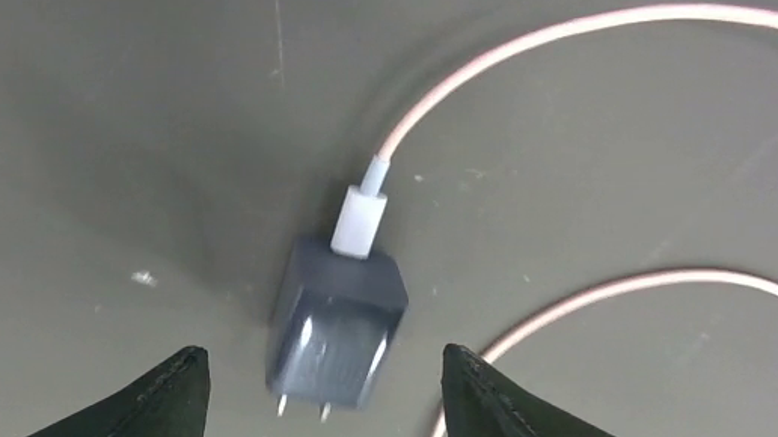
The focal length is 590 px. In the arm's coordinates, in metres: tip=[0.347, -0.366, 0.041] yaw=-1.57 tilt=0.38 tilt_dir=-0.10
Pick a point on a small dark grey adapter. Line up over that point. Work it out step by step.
Small dark grey adapter: pixel (339, 308)
Where the gripper would land: (323, 361)
Offset right in the image ~ 0.004 m
Offset up in the image ~ 0.020 m
Image right, in the arm's axes = (cos(yaw), sin(yaw)) = (cos(-1.57), sin(-1.57)) = (0.001, -1.000)
Image up, in the arm's axes = (-sin(yaw), cos(yaw)) = (1.000, 0.001)
Move = offset right * image right + offset up * image up = 0.004 * (0.001, -1.000) + 0.020 * (1.000, 0.001) = (0.020, -0.004) m
Target = tip + move = (0.347, -0.366) + (0.020, -0.004) = (0.367, -0.370) m
Length of the move = sqrt(0.020**2 + (-0.004)**2) = 0.02040 m
Lined up before moving (within 0.02 m)? 0.02040 >= 0.02, so no
